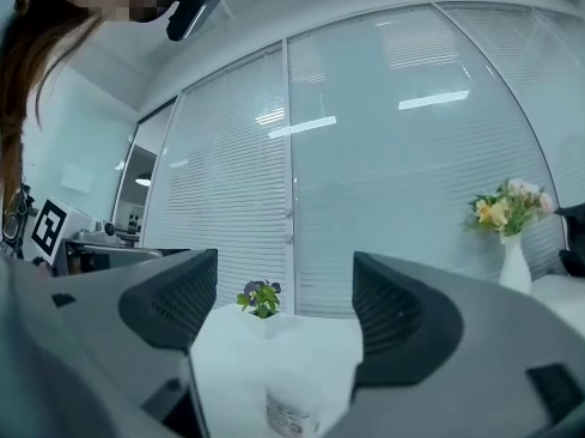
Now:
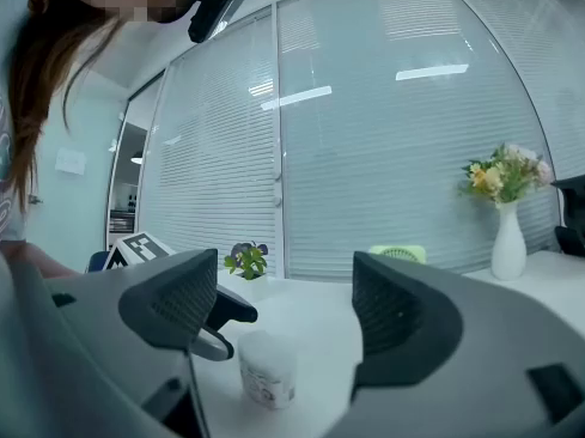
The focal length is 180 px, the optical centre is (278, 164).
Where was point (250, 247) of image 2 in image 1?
[263, 285]
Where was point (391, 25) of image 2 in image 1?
[397, 58]
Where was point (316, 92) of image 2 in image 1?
[324, 121]
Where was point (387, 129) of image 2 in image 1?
[395, 162]
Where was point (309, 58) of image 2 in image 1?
[318, 91]
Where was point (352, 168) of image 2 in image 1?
[362, 201]
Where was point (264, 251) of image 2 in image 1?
[277, 290]
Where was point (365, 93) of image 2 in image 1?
[373, 127]
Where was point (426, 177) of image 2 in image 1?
[435, 209]
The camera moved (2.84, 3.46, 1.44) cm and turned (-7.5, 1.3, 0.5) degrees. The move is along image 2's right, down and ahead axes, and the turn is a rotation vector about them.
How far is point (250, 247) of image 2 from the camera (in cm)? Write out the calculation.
In image 1: (263, 285)
Lens distortion: too large to triangulate
Estimated depth: about 46.4 cm
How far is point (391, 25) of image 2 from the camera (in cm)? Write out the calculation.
In image 1: (397, 58)
Lens distortion: too large to triangulate
Estimated depth: about 62.7 cm
